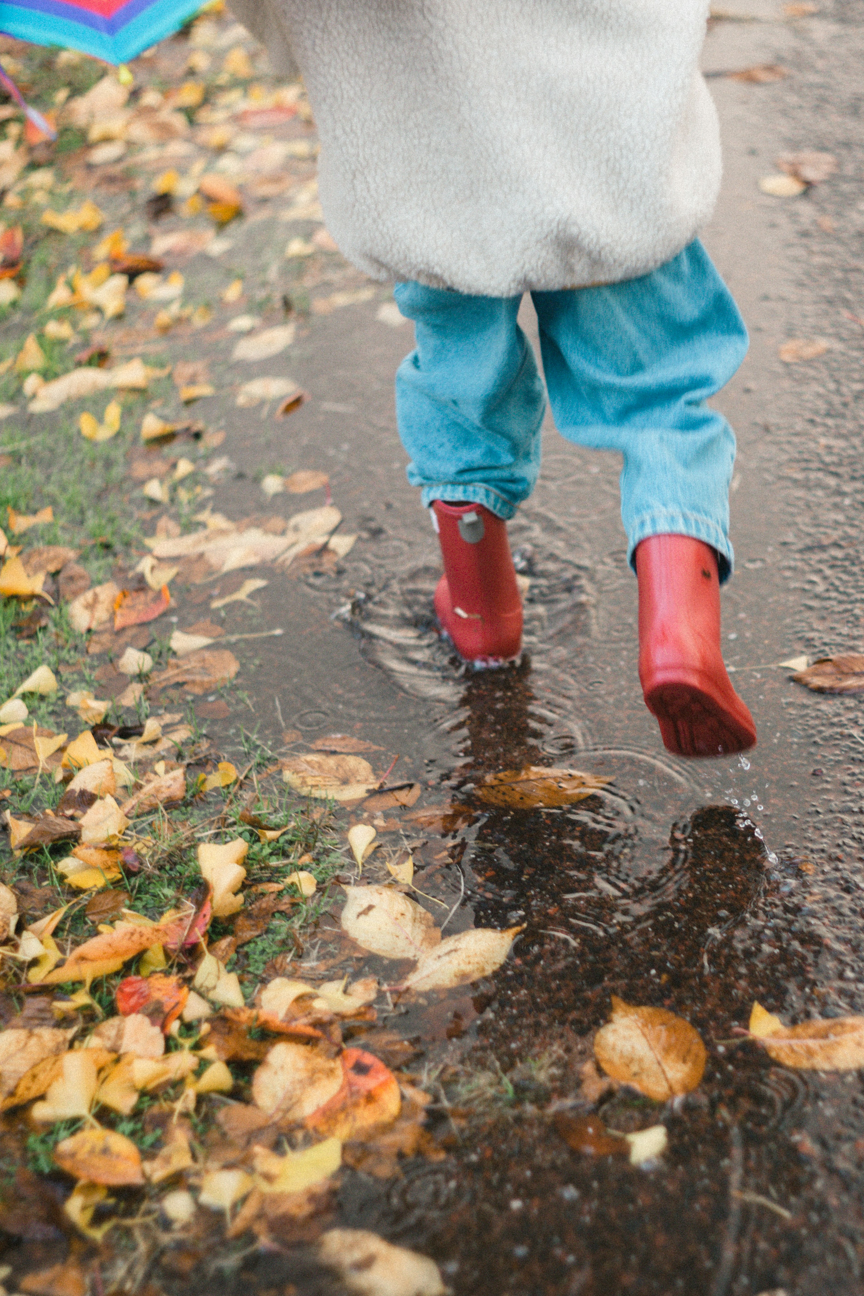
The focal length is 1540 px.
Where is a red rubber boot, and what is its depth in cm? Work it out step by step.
Position in the image: (685, 650)
Endpoints: (662, 535), (709, 753)
Size in pixels = sqrt((709 - 662)**2 + (753 - 535)**2) = 223 px
Real size ~ 14.8 cm
Distance from the camera = focal length * real size / size in pixels = 1540 * 14.8 / 223 = 102.2 cm
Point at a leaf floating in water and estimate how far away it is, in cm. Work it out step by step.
Position in the image: (538, 787)
Endpoints: (477, 791), (610, 782)
Size in pixels = sqrt((610 - 477)**2 + (791 - 782)**2) = 133 px
Real size ~ 9.9 cm
Distance from the camera = focal length * real size / size in pixels = 1540 * 9.9 / 133 = 114.6 cm
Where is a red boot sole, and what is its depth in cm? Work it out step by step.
Position in the image: (700, 721)
Endpoints: (645, 697), (754, 743)
Size in pixels = sqrt((754 - 645)**2 + (743 - 697)**2) = 118 px
Real size ~ 7.8 cm
Distance from the camera = focal length * real size / size in pixels = 1540 * 7.8 / 118 = 101.8 cm
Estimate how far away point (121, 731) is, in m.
1.24
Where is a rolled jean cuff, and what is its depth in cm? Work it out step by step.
Position in the image: (683, 529)
Endpoints: (634, 525), (733, 550)
Size in pixels = sqrt((733 - 634)**2 + (550 - 525)**2) = 102 px
Real size ~ 7.0 cm
Distance from the camera = focal length * real size / size in pixels = 1540 * 7.0 / 102 = 105.7 cm
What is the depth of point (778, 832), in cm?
107.5
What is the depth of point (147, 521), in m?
1.52
